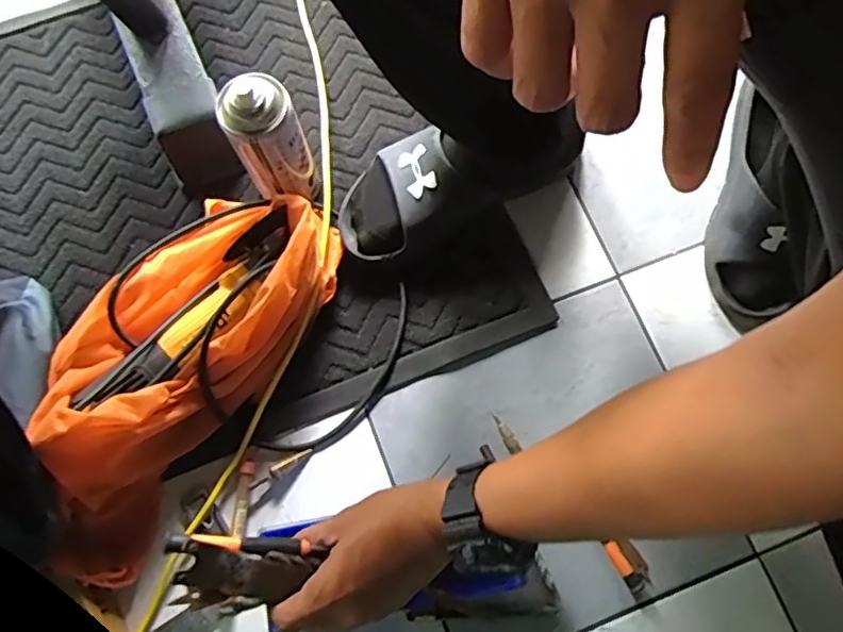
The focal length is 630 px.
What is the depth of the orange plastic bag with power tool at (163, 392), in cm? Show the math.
Edge pixels: (309, 203), (58, 565)
True span across the line of sight: about 41.1 cm
Span in pixels = sqrt((309 - 58)^2 + (565 - 203)^2) = 441 px
Depth = focal length * true span / span in pixels = 630 * 41.1 / 441 = 58.7 cm
